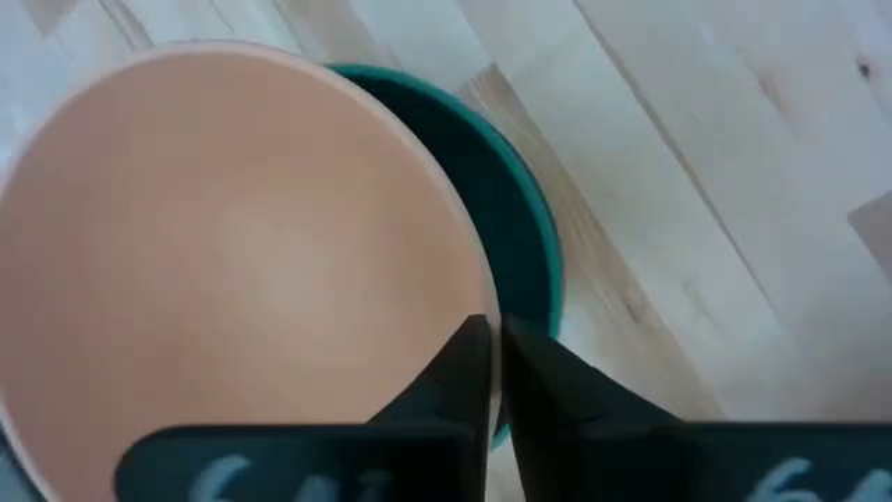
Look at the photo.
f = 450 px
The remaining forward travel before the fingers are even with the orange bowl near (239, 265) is 1.3in.
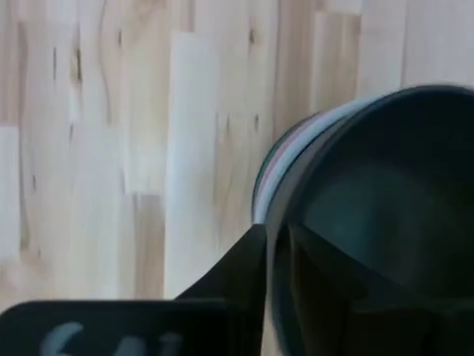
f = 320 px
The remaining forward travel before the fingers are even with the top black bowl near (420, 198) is 2.8in.
